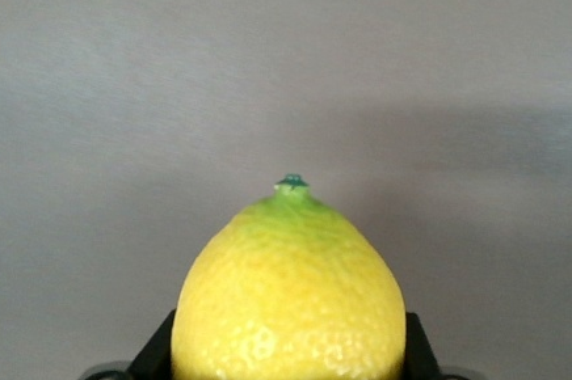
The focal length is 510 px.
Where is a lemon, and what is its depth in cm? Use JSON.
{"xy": [290, 323], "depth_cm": 10.9}
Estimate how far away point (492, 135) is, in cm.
22.9
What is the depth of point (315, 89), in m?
0.228
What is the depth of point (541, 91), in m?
0.227
